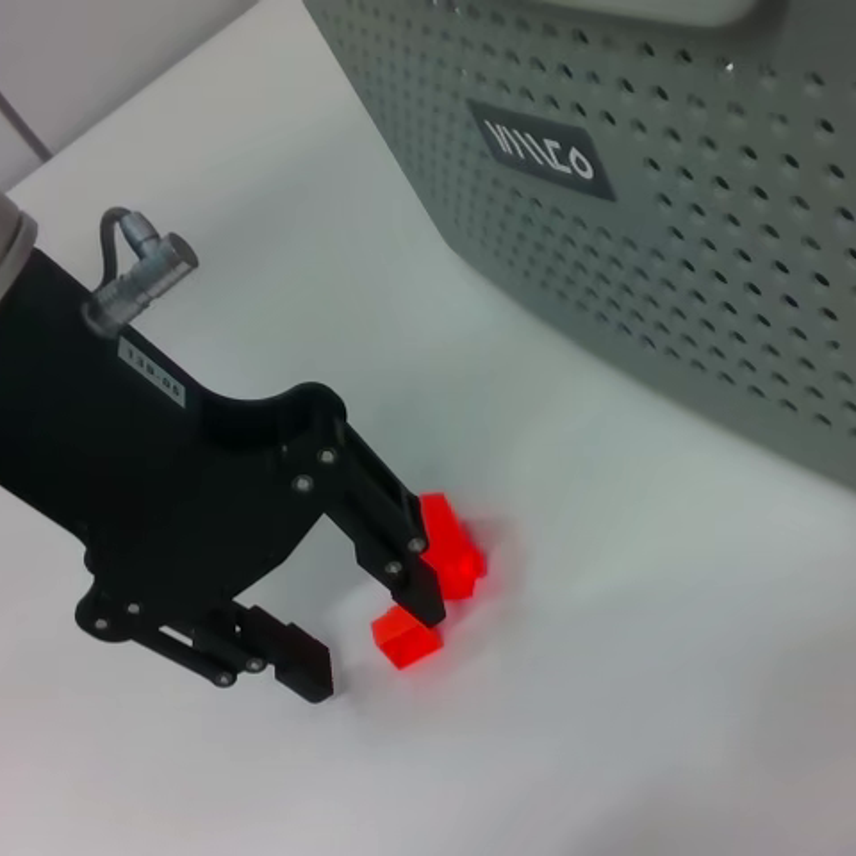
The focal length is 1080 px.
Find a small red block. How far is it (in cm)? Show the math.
Location: (403, 637)
Edges: (388, 612), (422, 658)
Size in the image = √((422 − 388)² + (658 − 612)²) = 57 px
Real size ≈ 1.7 cm
Depth = focal length × real size ÷ size in the image = 1080 × 1.7 ÷ 57 = 32.2 cm
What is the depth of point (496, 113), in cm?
28.1
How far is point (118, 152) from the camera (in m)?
0.678
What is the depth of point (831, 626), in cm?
26.8
